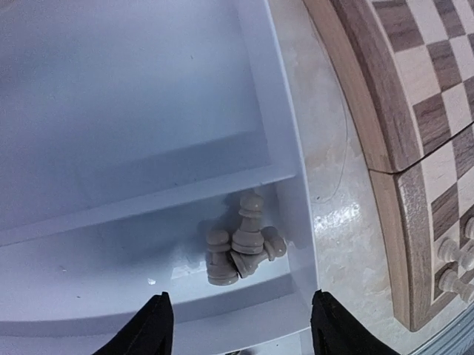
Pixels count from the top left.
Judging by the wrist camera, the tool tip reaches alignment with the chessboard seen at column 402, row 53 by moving up.
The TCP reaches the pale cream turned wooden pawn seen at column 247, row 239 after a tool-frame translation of 0.004m to the right, 0.008m up and 0.033m forward.
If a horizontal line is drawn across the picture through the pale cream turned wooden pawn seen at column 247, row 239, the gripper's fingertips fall below it.
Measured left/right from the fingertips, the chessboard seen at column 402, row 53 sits 0.086m to the right.
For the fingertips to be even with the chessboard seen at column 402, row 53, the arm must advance 0.064m.
